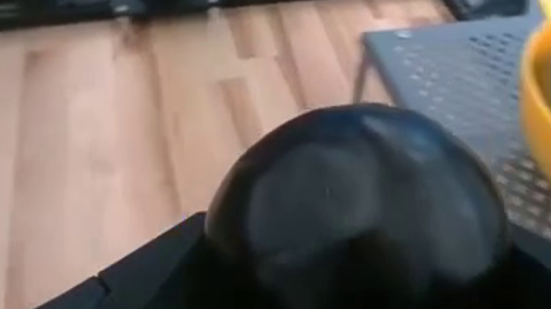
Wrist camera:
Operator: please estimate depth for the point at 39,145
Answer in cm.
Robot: 51.1 cm.
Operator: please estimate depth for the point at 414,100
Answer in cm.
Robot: 35.2 cm.
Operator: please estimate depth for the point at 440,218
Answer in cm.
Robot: 7.7 cm.
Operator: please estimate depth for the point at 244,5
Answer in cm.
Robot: 67.5 cm.
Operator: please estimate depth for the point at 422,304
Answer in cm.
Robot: 7.5 cm.
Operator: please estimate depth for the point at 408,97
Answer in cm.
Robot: 35.3 cm.
